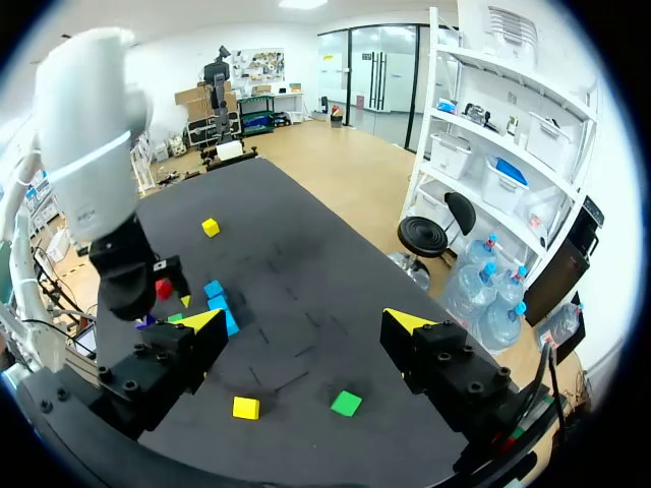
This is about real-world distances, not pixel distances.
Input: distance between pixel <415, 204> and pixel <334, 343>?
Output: 1.45 m
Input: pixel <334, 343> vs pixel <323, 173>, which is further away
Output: Pixel <323, 173>
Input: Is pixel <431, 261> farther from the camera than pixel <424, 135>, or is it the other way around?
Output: Pixel <431, 261>
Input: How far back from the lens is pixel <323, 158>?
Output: 2.67 m
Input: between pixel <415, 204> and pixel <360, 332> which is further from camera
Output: Pixel <415, 204>
